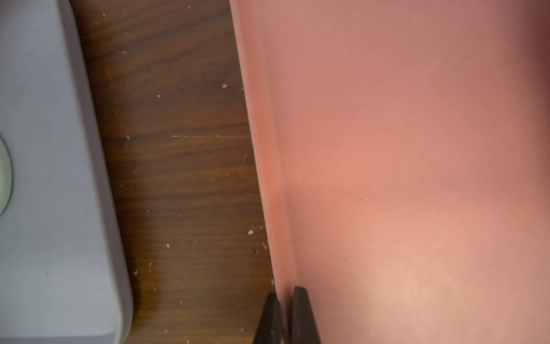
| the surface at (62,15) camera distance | 10.2 centimeters |
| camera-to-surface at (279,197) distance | 9.6 centimeters |
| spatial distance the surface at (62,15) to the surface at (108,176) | 8.2 centimeters |
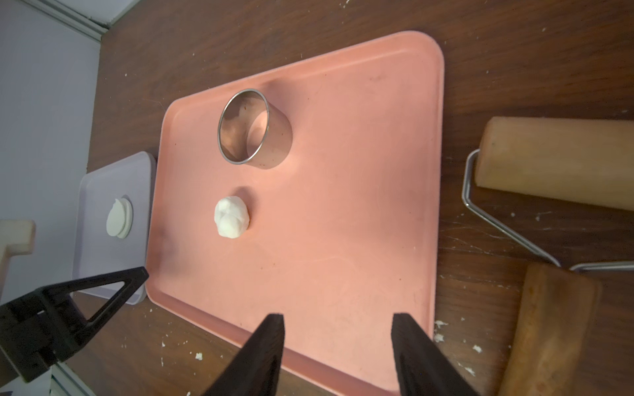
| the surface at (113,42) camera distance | 51.4 centimeters |
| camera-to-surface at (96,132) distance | 50.4 centimeters |
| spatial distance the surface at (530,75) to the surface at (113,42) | 77.8 centimeters |
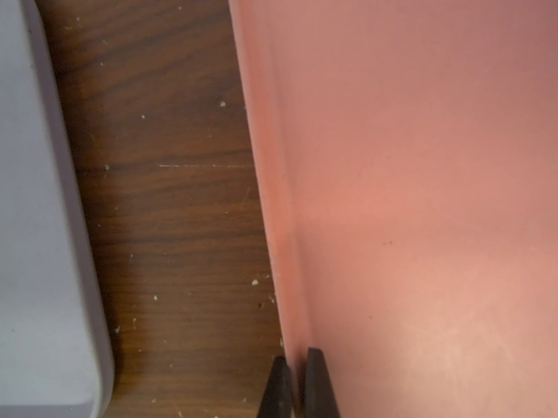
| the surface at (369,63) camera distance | 8.6 centimeters |
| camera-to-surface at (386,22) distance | 8.5 centimeters |
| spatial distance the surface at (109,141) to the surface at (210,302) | 8.3 centimeters |
